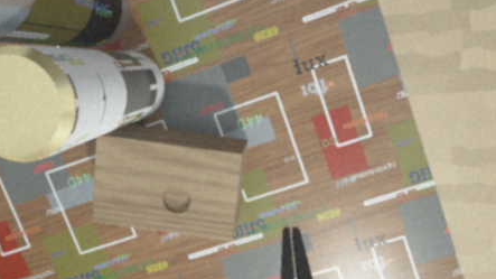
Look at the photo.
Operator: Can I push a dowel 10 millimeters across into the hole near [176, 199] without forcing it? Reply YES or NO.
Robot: YES
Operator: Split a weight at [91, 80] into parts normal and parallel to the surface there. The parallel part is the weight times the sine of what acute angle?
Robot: about 90°
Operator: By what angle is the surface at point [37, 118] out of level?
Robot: about 0°
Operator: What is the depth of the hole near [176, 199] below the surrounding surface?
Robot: about 4 millimeters
